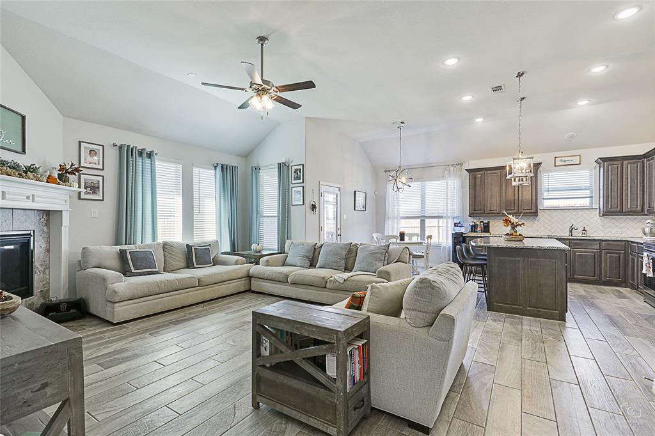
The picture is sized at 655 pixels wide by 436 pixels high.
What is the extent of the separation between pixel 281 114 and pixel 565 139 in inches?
235

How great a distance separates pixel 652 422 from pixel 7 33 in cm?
650

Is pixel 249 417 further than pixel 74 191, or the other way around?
pixel 74 191

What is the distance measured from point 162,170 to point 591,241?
27.4 ft

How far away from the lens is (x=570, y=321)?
13.0 ft

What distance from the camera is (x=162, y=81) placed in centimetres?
470

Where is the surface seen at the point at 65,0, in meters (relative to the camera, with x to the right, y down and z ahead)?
(-2.41, -2.00, 2.91)

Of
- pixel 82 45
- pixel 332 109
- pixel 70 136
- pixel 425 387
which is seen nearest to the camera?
pixel 425 387

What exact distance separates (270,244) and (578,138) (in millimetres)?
6821

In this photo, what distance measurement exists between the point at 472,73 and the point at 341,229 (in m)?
4.31

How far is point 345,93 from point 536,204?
5.10 meters

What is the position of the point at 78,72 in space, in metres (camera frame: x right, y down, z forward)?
(-3.22, -1.88, 4.09)

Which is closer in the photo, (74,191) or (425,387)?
(425,387)

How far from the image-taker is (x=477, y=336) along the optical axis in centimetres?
347

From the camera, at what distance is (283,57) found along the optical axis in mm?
3859

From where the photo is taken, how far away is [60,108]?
4414 millimetres

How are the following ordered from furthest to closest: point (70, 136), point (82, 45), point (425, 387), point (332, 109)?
point (332, 109) → point (70, 136) → point (82, 45) → point (425, 387)

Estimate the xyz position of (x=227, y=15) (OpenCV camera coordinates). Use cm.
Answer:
(-96, -195, 305)

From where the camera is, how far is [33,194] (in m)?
3.74

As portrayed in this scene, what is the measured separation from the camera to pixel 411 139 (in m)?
7.85

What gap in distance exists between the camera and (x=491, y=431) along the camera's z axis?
191cm

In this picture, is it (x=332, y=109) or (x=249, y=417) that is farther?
(x=332, y=109)

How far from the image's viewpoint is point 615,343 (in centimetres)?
323
